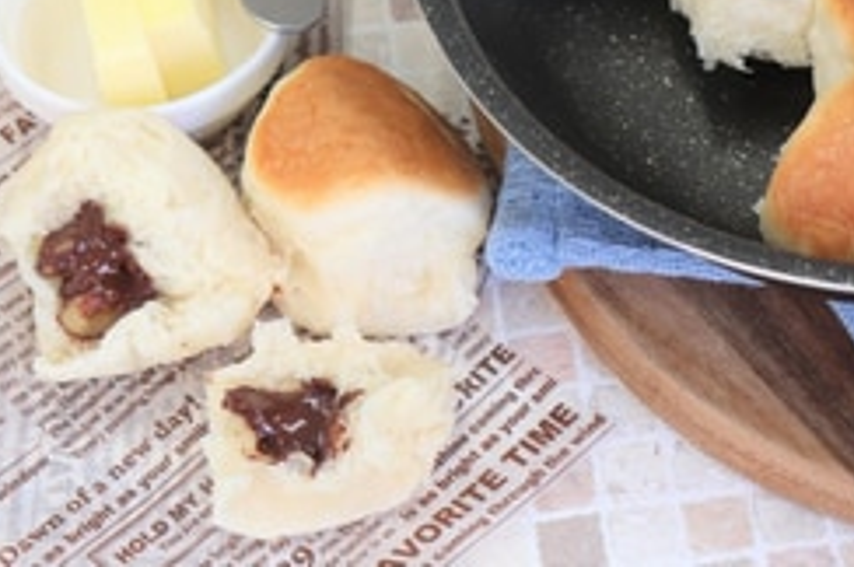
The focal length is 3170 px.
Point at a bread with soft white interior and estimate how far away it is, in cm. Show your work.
Location: (131, 246)
Endpoints: (36, 148), (222, 344)
Span in pixels = sqrt((222 - 36)^2 + (344 - 148)^2) = 270 px
Physical span ≈ 6.0 cm
Distance = focal length * physical span / span in pixels = 3170 * 6.0 / 270 = 70.4 cm
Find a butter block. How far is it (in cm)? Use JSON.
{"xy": [173, 1], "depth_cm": 74.4}
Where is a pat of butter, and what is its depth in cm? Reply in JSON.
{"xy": [148, 12], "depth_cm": 74.3}
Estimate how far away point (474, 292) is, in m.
0.730
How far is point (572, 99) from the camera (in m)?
0.756
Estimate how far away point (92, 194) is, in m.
0.703
